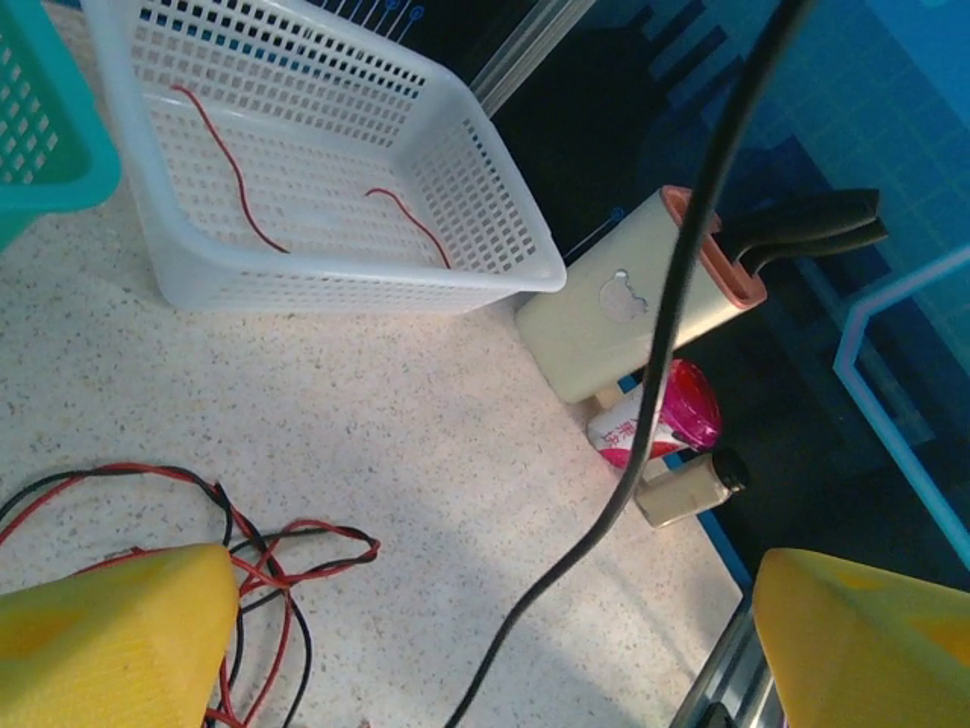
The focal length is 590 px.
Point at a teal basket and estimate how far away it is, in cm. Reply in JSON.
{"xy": [58, 158], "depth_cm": 27.7}
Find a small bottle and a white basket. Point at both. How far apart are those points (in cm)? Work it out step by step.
Small bottle: pixel (699, 486), depth ≈ 56.7 cm
White basket: pixel (328, 112), depth ≈ 53.9 cm
Gap across the image ≈ 49.4 cm
Depth gap = 56.7 - 53.9 = 2.8 cm
Distance = √(gap across the image² + depth gap²) = √(49.4² + 2.8²) = 49.5 cm
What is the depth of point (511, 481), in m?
0.51
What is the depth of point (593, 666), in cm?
46.0
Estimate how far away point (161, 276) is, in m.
0.36
